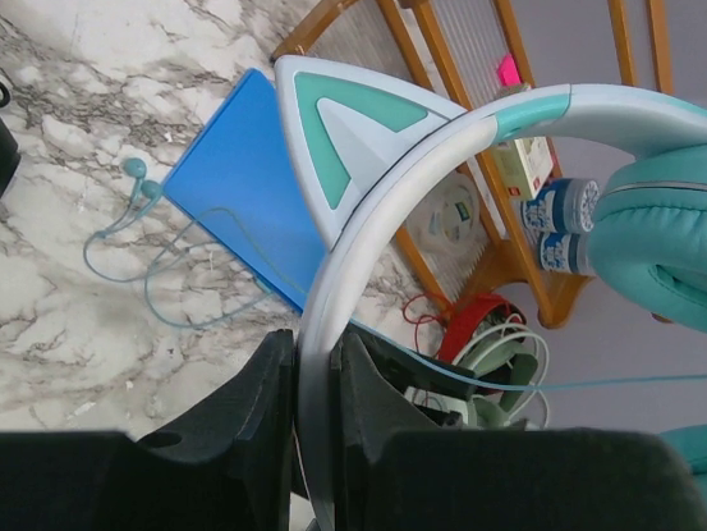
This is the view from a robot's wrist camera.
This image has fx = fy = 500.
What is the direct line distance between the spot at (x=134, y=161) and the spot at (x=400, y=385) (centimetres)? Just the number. 28.4
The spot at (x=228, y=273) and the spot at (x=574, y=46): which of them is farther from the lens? spot at (x=574, y=46)
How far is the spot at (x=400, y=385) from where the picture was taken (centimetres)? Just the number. 35.5
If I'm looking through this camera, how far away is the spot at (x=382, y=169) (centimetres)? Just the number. 13.6
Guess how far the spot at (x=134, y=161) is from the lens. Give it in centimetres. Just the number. 41.7
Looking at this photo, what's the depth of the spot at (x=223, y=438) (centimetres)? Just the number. 7.1
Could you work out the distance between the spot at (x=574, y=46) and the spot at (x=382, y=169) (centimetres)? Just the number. 57.1
